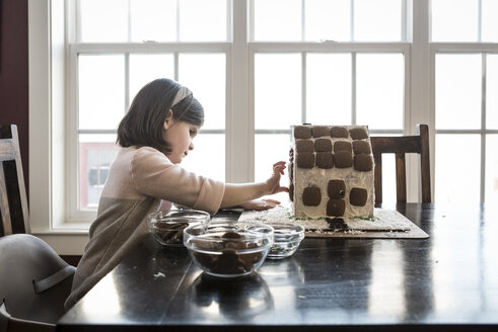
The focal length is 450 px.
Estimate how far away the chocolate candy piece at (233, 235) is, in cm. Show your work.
Endpoints: (222, 235), (241, 235)
True span ≈ 3.2 cm
Span in the image = 241 - 222 = 19 px
Depth = focal length · true span / span in the image = 450 · 3.2 / 19 = 75.8 cm
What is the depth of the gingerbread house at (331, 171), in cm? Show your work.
Endpoints: (331, 125), (331, 218)
True span ≈ 25.1 cm
Span in the image = 218 - 125 = 93 px
Depth = focal length · true span / span in the image = 450 · 25.1 / 93 = 121.5 cm
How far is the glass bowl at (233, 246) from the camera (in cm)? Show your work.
Endpoints: (183, 244), (272, 244)
True span ≈ 13.8 cm
Span in the image = 272 - 183 = 89 px
Depth = focal length · true span / span in the image = 450 · 13.8 / 89 = 69.8 cm
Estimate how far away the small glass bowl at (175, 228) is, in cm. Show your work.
Endpoints: (149, 220), (209, 220)
True span ≈ 12.6 cm
Span in the image = 209 - 149 = 60 px
Depth = focal length · true span / span in the image = 450 · 12.6 / 60 = 94.5 cm
